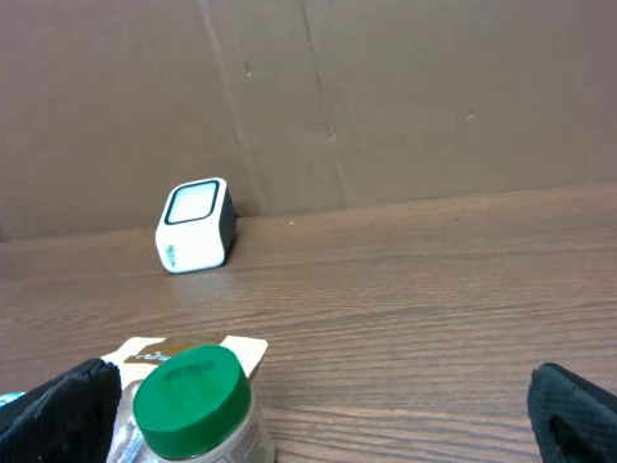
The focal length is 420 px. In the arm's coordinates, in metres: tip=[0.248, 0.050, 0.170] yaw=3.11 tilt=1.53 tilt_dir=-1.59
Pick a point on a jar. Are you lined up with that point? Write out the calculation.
Jar: pixel (197, 413)
Where the gripper would land if it went straight down: below the picture
Error right in the picture ≈ -0.095 m
Error up in the picture ≈ 0.085 m
Picture right, in the arm's axes = (cos(yaw), sin(yaw)) = (cos(3.11), sin(3.11)) = (-1.000, 0.032)
Picture up, in the arm's axes = (-sin(yaw), cos(yaw)) = (-0.032, -1.000)
Move = error right × picture right + error up × picture up = -0.095 × (-1.000, 0.032) + 0.085 × (-0.032, -1.000) = (0.092, -0.088) m
Target = tip + move = (0.248, 0.050) + (0.092, -0.088) = (0.340, -0.038) m
Distance to move = √(0.092² + (-0.088)²) = 0.127 m
Lined up (within 0.02 m)? 0.127 ≥ 0.02, so no
